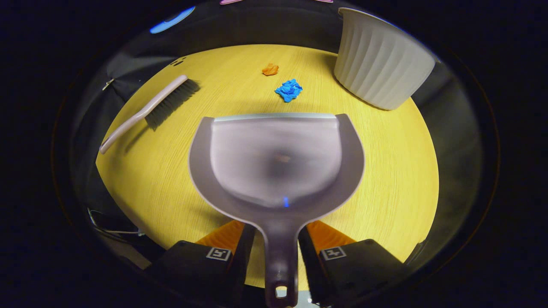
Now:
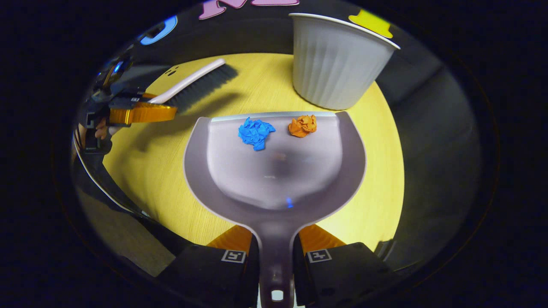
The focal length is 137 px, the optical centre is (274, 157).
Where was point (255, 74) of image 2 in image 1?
[287, 63]
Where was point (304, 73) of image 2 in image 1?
[354, 68]
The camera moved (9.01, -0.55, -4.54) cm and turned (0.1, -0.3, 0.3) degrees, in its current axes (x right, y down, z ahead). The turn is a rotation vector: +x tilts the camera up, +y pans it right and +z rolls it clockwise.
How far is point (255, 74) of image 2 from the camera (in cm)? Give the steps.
In image 1: (287, 63)
Lens distortion: too large to triangulate
Depth by eye ~ 32.6 cm
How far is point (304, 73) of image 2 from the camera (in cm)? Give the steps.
In image 1: (354, 68)
Lens distortion: too large to triangulate
Depth by eye ~ 21.1 cm
